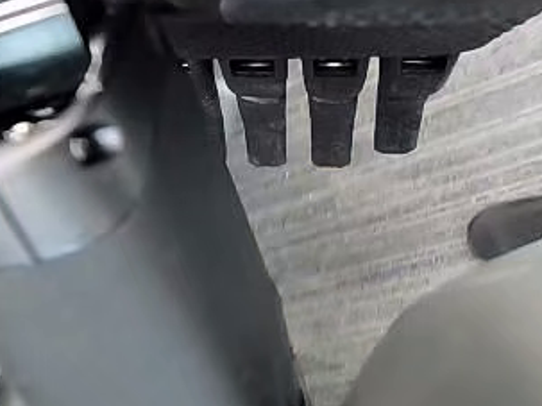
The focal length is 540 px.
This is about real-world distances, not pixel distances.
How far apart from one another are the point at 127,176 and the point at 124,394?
2.5 cm

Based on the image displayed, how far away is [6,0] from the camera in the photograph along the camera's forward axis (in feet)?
0.166

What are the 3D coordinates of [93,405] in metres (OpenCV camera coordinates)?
(-0.019, 0.022, 0.059)

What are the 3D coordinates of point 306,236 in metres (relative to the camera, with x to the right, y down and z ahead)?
(0.044, 0.043, 0.680)

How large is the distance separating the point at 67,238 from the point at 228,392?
28 mm

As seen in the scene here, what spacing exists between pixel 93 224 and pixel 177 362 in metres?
0.019

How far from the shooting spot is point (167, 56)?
0.195ft

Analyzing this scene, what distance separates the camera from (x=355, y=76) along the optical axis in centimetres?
13.0

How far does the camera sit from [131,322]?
0.054 meters

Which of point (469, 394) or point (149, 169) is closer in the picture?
point (149, 169)

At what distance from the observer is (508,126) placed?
22.96 inches

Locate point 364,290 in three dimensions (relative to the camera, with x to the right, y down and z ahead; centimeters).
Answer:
(11.1, 10.7, 64.7)

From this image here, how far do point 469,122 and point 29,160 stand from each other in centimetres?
61.4

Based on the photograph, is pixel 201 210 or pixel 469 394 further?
pixel 469 394

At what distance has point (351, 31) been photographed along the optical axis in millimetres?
95

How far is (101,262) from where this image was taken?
0.050 m

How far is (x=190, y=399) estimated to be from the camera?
0.202 ft

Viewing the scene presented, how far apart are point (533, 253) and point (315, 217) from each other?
0.572 metres

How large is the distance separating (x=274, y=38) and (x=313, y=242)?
59.3 cm

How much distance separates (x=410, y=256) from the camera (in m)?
0.626
